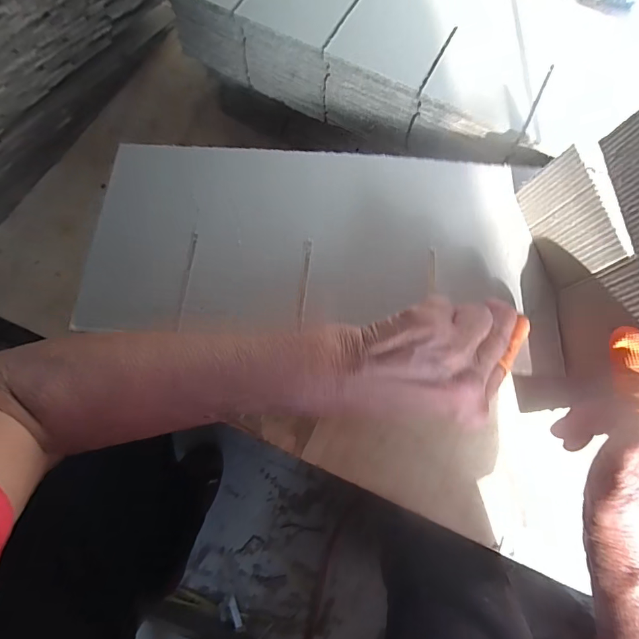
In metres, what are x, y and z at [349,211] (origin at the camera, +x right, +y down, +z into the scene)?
(0.024, -0.087, 0.316)

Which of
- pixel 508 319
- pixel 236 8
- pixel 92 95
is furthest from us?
pixel 92 95

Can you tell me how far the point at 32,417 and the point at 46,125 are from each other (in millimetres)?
370

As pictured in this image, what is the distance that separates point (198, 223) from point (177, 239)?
21mm

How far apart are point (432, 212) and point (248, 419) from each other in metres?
0.26

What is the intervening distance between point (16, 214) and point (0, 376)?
1.066ft

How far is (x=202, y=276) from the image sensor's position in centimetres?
31.4

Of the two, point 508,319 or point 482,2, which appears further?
point 482,2

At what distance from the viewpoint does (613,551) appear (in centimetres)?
21.4

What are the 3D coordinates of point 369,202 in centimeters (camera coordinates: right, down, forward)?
(4.0, -9.4, 31.6)

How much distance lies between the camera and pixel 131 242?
32.2 cm

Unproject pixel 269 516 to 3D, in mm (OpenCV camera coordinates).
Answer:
(-88, 344, 688)

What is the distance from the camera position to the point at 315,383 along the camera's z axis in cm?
24.4

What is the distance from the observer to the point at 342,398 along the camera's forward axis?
24.6cm

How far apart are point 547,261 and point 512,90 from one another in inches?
6.48

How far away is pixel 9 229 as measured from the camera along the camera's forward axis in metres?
0.44

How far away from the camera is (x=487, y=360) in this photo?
0.766ft

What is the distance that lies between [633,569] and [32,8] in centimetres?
61.6

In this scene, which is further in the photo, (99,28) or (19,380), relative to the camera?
(99,28)

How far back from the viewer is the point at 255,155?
334 millimetres

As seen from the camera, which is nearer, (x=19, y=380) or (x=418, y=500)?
(x=19, y=380)

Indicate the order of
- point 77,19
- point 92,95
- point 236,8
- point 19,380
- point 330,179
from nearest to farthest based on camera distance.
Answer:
point 19,380 < point 330,179 < point 236,8 < point 77,19 < point 92,95

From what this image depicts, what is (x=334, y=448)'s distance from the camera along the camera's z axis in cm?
39.2
